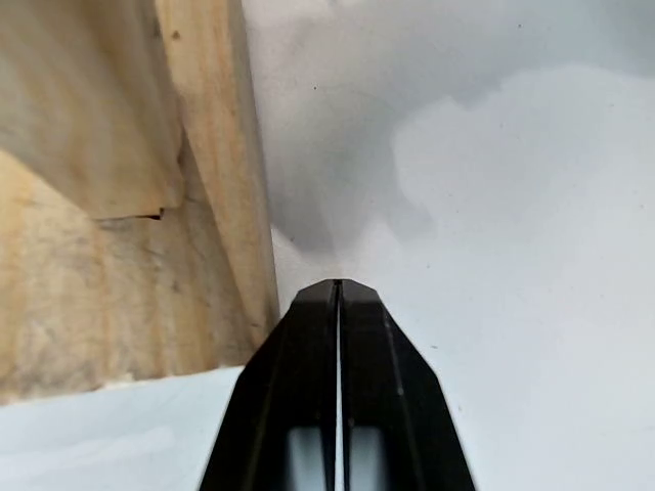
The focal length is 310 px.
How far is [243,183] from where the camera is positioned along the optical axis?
0.094 metres

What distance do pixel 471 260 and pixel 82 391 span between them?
0.392 ft

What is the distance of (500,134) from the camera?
5.02 inches

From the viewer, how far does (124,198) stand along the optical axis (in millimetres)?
80

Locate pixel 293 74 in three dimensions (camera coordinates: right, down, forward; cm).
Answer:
(-1.6, -7.7, 12.4)

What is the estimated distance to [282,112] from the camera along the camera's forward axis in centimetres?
11.9

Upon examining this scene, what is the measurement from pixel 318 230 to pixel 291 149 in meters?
0.034

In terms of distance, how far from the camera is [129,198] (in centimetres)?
8.0

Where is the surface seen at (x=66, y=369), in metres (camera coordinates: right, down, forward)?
(-0.064, 0.024, 0.074)

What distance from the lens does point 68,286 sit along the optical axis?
0.080 metres

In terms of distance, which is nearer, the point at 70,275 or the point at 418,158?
the point at 70,275

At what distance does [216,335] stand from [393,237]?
6.6cm

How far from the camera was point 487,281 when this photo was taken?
0.110m

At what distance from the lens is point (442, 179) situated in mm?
118

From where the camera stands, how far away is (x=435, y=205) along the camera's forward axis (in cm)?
11.5

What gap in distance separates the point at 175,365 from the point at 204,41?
0.336ft

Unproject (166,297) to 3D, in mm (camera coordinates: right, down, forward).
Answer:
(-44, 8, 82)

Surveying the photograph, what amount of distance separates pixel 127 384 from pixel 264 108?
10.2 cm

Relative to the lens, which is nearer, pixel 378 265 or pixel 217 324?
pixel 217 324

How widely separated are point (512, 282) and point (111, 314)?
12.5 centimetres

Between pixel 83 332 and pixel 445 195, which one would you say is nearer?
pixel 83 332
